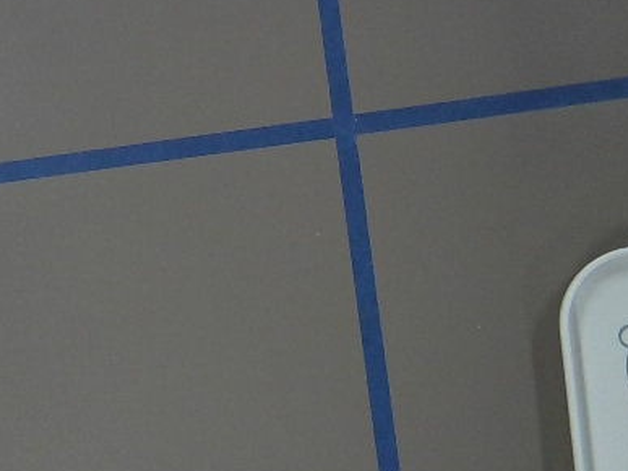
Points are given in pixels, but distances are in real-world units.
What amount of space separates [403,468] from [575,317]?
0.11 metres

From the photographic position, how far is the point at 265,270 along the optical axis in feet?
1.18

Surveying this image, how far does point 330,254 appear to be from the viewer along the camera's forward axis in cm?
36.0

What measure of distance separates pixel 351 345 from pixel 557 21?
18.2 centimetres

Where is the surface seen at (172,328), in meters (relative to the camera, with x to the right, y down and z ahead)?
(-0.068, 0.045, 0.359)

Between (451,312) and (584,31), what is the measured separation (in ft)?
0.48

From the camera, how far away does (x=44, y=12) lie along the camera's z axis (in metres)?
0.36

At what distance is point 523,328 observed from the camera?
358 mm

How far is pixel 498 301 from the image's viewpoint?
35.8 centimetres

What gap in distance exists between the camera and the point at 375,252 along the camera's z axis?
1.180ft

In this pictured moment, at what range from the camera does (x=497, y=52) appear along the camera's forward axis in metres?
0.36

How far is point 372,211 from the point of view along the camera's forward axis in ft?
1.18

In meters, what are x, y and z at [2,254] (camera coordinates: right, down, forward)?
(-0.151, 0.009, 0.361)

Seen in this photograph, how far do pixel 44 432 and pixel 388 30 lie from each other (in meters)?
0.25

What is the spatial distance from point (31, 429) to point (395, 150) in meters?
0.22

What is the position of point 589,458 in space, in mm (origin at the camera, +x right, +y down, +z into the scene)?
(127, 103, 353)

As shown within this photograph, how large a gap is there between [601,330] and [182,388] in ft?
0.65

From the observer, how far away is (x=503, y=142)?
0.36 metres
